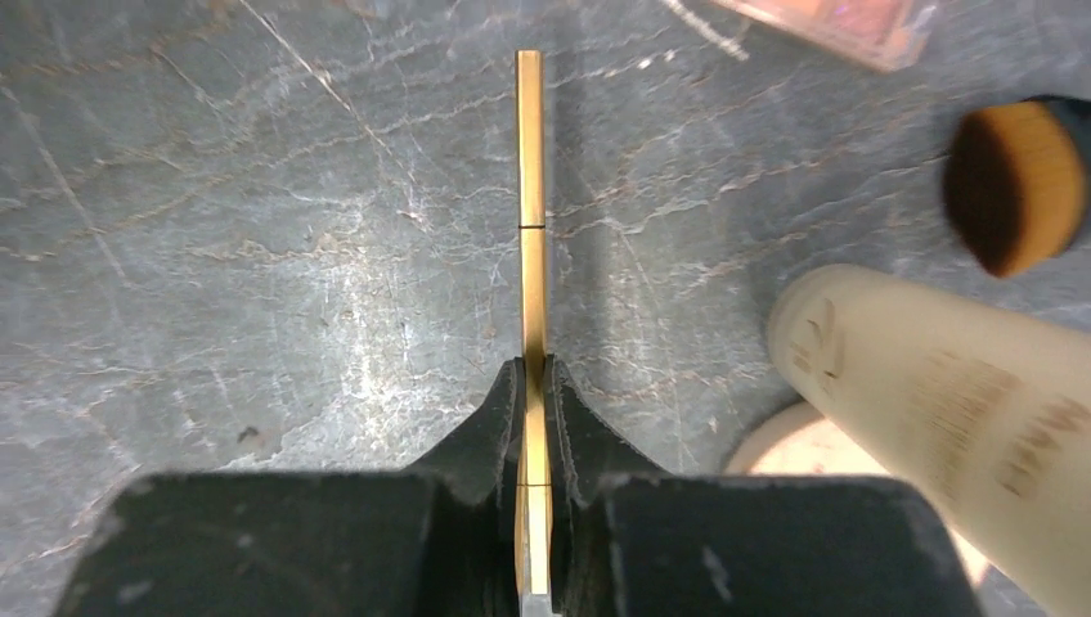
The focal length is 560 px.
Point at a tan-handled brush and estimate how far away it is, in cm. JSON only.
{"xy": [1017, 187], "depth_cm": 13.9}
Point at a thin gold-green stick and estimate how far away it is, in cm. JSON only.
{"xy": [529, 167], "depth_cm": 13.9}
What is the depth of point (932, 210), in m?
0.16
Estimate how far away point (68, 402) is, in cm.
17.9
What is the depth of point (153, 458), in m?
0.18
